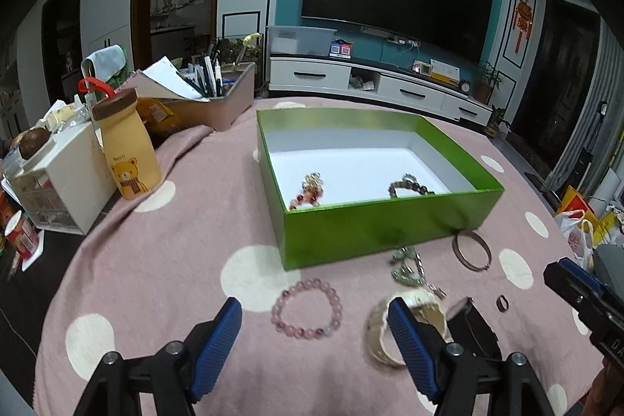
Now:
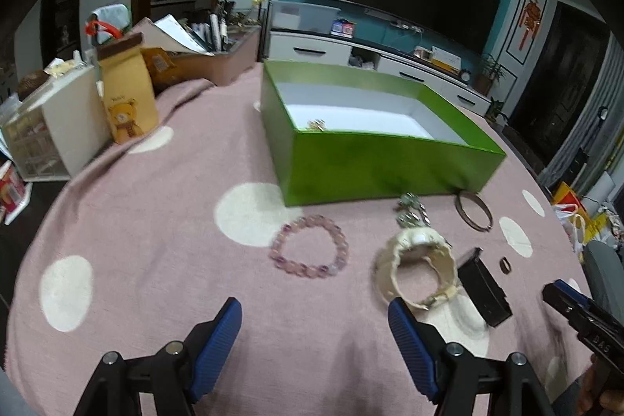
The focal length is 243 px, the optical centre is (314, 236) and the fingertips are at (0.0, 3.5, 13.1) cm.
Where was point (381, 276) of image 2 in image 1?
[371, 337]
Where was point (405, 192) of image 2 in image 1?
[400, 245]
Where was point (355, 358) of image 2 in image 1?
[346, 402]
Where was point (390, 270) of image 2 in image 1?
[379, 335]
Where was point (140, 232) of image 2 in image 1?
[153, 296]
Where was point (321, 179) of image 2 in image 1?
[317, 241]
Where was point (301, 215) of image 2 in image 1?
[299, 279]
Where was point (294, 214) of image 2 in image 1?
[293, 278]
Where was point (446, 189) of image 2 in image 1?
[444, 232]
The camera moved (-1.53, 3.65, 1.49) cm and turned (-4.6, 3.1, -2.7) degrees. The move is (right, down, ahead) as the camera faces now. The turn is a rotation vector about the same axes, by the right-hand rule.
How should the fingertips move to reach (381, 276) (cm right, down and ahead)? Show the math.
In image 1: (371, 337)
Lens distortion: too large to triangulate
Depth by eye ≈ 16.0 cm
Right of the camera ≈ 4.6 cm
Down from the camera ≈ 2.7 cm
From the fingertips = (right, down, depth) − fingertips = (4.6, 2.7, 16.0) − (0.0, 3.5, 13.1) = (4.6, -0.8, 2.9) cm
Between the fingers? no
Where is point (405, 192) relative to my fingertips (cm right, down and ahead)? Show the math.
In image 1: (400, 245)
Lens distortion: too large to triangulate
Depth by eye ≈ 22.9 cm
Right of the camera ≈ 9.2 cm
Down from the camera ≈ -4.4 cm
From the fingertips = (right, down, depth) − fingertips = (9.2, -4.4, 22.9) − (0.0, 3.5, 13.1) = (9.2, -7.9, 9.8) cm
Between the fingers? no
